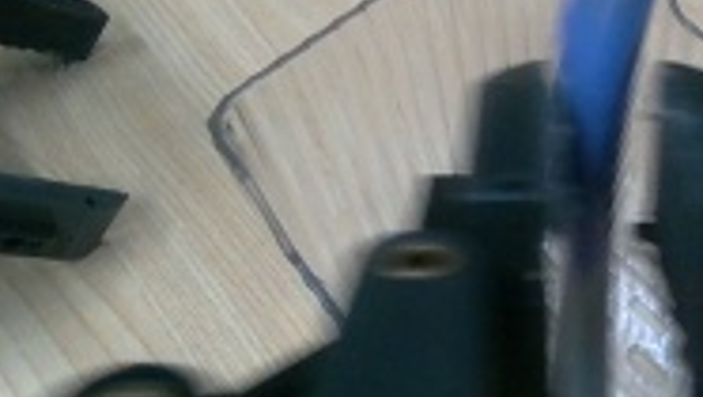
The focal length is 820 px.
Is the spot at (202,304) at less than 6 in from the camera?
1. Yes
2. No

2. No

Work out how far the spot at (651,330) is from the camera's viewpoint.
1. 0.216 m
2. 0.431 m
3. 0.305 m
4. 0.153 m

1. 0.216 m

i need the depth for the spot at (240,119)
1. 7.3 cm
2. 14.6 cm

2. 14.6 cm

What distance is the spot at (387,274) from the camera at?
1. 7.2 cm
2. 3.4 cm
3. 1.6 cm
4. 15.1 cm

1. 7.2 cm

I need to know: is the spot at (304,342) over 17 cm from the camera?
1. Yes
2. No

1. Yes

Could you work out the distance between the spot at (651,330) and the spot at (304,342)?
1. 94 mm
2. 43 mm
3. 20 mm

1. 94 mm

